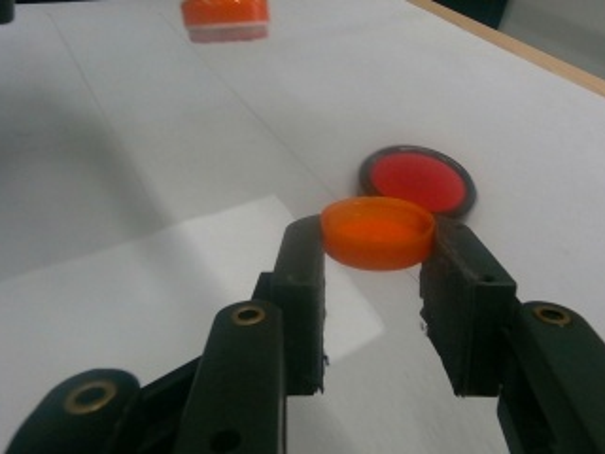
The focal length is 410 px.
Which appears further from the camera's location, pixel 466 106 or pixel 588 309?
pixel 466 106

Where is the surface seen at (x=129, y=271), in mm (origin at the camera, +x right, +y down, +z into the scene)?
(-79, 20, 196)

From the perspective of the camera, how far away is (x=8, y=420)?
14.9cm

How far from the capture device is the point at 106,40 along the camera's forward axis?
1.199 feet

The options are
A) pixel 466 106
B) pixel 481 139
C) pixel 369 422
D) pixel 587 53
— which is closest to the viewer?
pixel 369 422

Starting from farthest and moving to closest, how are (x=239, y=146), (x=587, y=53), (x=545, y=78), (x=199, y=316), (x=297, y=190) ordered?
(x=587, y=53) → (x=545, y=78) → (x=239, y=146) → (x=297, y=190) → (x=199, y=316)

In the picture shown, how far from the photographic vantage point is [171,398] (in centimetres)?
6.7

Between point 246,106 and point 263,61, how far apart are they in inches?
3.01

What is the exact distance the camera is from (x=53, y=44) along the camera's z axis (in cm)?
35.3

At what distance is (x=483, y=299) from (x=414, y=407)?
102mm

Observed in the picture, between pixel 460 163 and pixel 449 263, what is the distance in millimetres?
208

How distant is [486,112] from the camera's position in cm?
31.7

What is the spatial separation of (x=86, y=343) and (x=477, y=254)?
6.15 inches

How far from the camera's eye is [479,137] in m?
0.291

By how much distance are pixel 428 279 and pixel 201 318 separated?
0.115m

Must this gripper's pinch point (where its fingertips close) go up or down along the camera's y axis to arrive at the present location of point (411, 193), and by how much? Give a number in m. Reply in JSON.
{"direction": "up", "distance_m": 0.025}

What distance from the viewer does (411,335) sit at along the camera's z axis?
175 mm

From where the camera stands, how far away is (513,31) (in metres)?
1.639

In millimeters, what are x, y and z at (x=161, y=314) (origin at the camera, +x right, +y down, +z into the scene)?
(-59, 37, 180)

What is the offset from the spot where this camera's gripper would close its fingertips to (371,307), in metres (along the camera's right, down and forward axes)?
(0.013, 0.030, 0.074)

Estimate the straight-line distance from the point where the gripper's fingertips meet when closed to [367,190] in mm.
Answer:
119

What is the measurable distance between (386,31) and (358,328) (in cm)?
36.2

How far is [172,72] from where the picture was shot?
0.333 metres

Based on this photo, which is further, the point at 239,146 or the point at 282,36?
the point at 282,36

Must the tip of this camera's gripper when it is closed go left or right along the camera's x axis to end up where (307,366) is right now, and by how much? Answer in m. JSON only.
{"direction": "left", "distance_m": 0.018}

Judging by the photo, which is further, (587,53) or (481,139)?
(587,53)

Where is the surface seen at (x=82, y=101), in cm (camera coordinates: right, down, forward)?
(-15.1, -8.7, 29.6)
